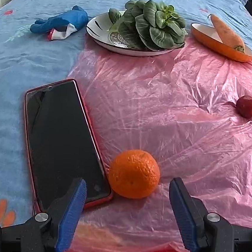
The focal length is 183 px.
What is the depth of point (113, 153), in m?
0.184
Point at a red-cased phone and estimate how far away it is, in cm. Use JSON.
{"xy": [63, 139], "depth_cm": 18.3}
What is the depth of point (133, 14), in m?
0.241
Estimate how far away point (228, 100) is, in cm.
23.2
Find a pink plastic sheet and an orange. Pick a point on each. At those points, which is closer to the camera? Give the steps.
Pink plastic sheet: at (184, 118), depth ≈ 20.6 cm
Orange: at (134, 173), depth ≈ 14.6 cm
Comparison: 14.6 < 20.6
Answer: orange
